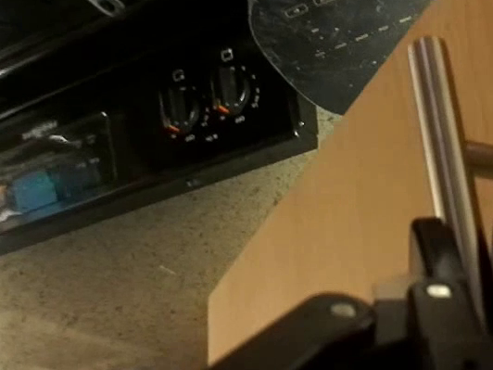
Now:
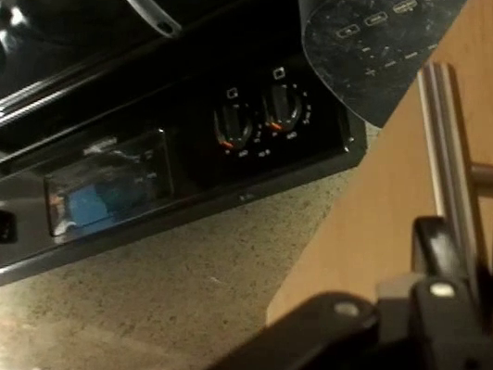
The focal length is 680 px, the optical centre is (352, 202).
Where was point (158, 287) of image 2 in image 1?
[103, 277]
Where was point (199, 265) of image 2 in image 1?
[146, 254]
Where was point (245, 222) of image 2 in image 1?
[193, 209]
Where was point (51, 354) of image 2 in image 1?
out of view
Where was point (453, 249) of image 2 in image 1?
moved
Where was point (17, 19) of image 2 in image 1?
out of view
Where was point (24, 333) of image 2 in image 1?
out of view
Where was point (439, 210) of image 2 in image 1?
moved
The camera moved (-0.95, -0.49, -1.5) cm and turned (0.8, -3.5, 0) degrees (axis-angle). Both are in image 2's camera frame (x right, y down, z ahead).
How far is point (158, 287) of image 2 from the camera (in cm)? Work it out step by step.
Same point in image 1: (103, 277)
Lens distortion: small
With the camera's turn undone = (103, 277) rotated by (-0.8, 3.5, 0) degrees = (149, 285)
Disparity in x = 149 − 158 = -9 px, too small to triangulate
Depth by eye ≈ 103.9 cm
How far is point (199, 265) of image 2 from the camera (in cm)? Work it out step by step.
Same point in image 1: (146, 254)
Lens distortion: small
With the camera's turn undone = (146, 254) rotated by (-0.8, 3.5, 0) degrees = (190, 263)
Disparity in x = 190 − 199 = -9 px, too small to triangulate
Depth by eye ≈ 100.5 cm
